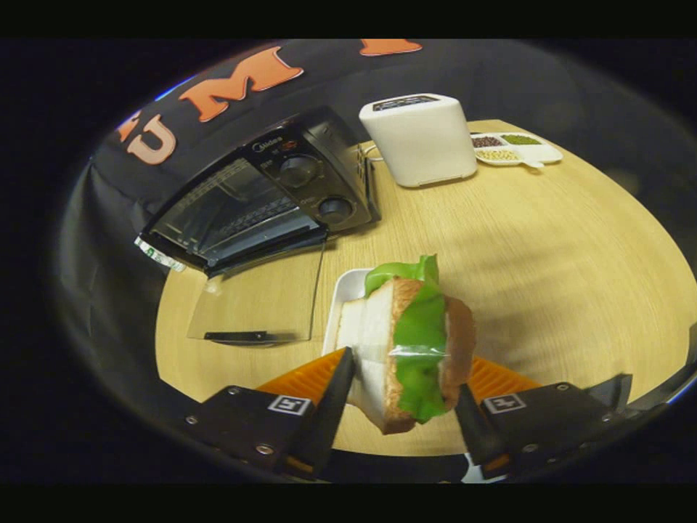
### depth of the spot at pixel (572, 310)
The spot at pixel (572, 310) sits 130 millimetres from the camera.

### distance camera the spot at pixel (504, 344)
The camera is separated from the spot at pixel (504, 344) by 150 millimetres.

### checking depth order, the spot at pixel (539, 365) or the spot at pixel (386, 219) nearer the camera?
Checking the spot at pixel (539, 365) against the spot at pixel (386, 219), the one with less depth is the spot at pixel (539, 365).

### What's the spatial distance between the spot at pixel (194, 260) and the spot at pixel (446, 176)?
The real-world distance between the spot at pixel (194, 260) and the spot at pixel (446, 176) is approximately 455 millimetres.

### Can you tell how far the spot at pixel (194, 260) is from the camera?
The estimated depth of the spot at pixel (194, 260) from the camera is 386 millimetres.

